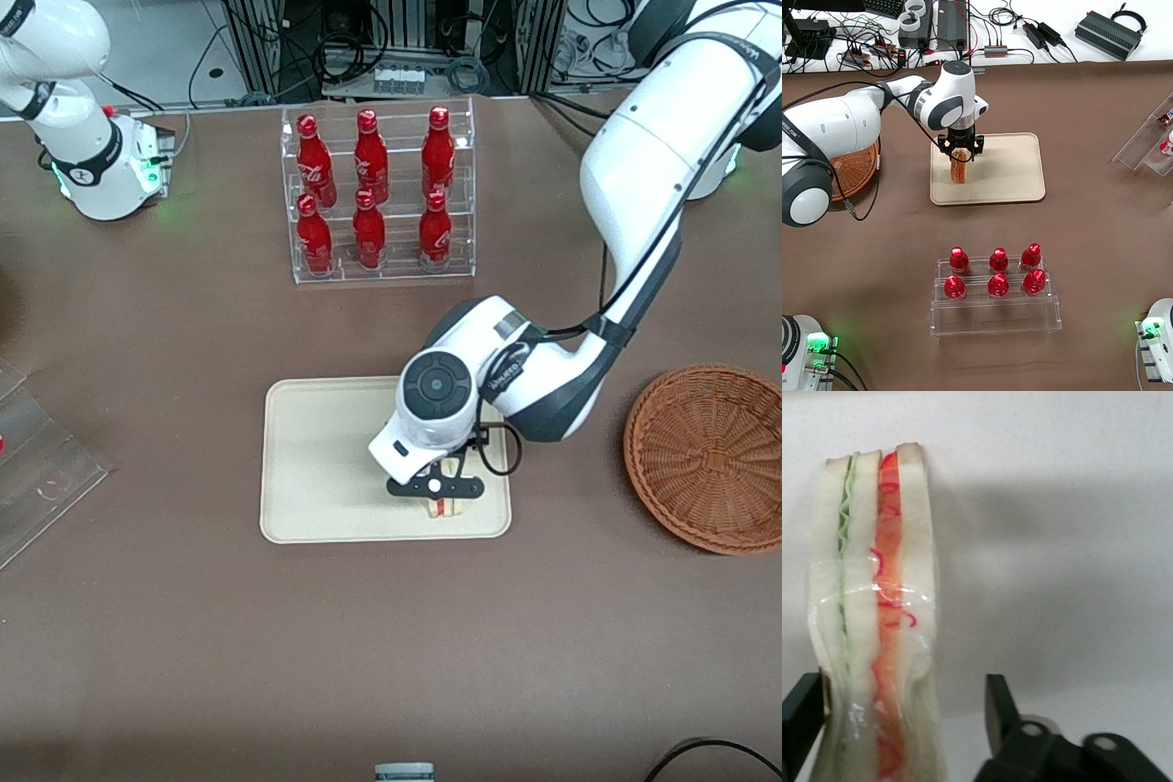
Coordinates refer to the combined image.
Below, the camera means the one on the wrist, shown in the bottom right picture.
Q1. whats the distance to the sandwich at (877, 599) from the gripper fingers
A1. 4.8 centimeters

